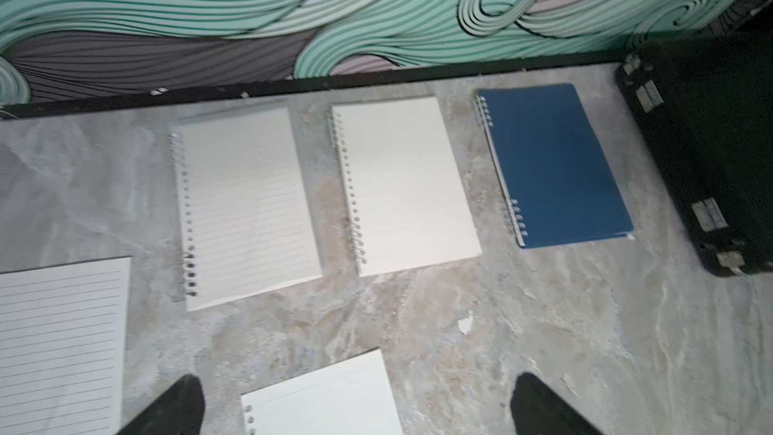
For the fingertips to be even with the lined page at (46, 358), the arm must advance 15.2 centimetres.
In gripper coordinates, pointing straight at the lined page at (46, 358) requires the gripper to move down.
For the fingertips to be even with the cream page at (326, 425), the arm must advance 11.9 centimetres.
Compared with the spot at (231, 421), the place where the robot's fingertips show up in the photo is higher.
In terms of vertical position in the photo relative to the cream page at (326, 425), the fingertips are further up.
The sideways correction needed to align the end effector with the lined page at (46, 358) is 31.0 centimetres left.
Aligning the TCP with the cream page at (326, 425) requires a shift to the left.
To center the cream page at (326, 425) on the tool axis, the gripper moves 2.9 centimetres left and 22.8 centimetres down.
